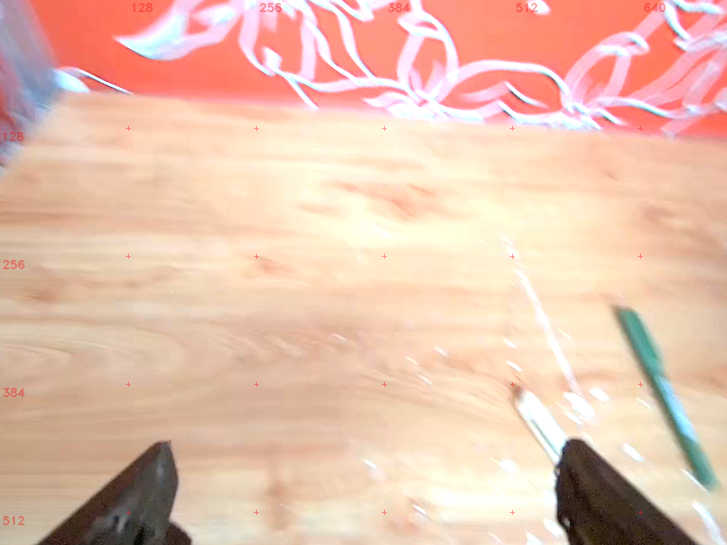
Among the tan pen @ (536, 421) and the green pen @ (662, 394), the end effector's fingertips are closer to the tan pen.
